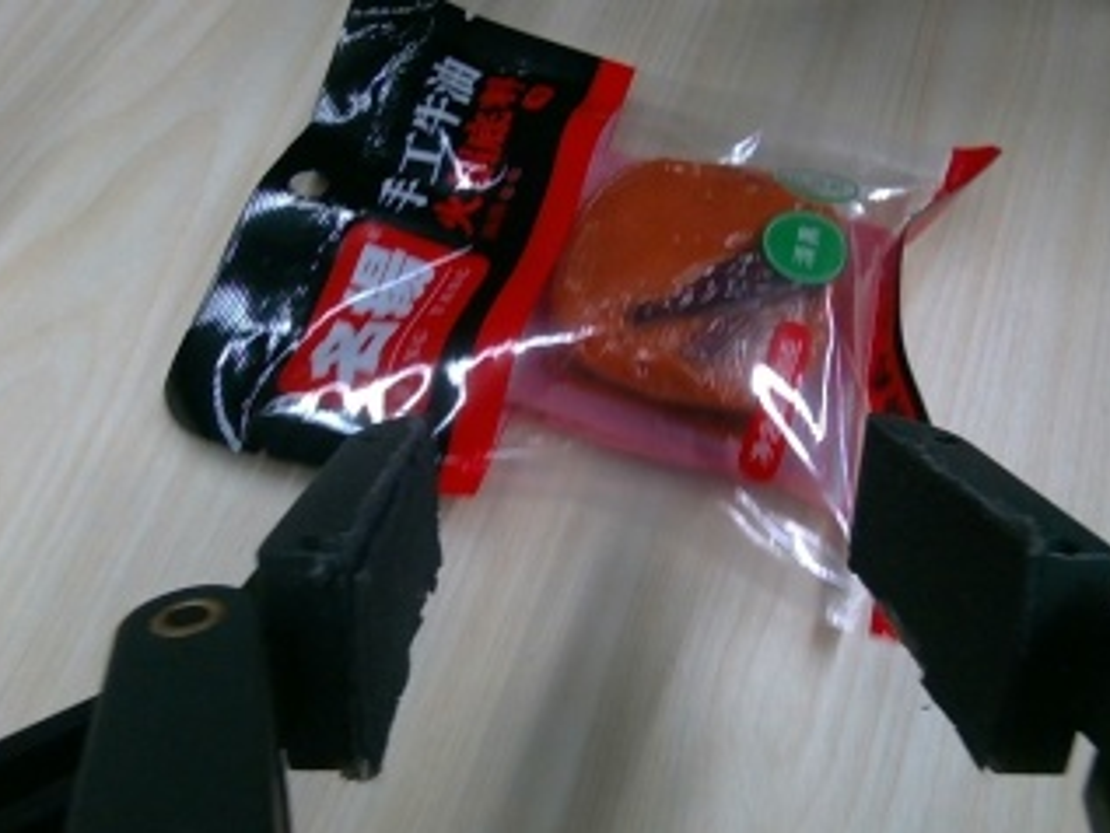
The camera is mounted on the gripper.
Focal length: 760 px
The small green round sticker is roughly 2 centimeters across.
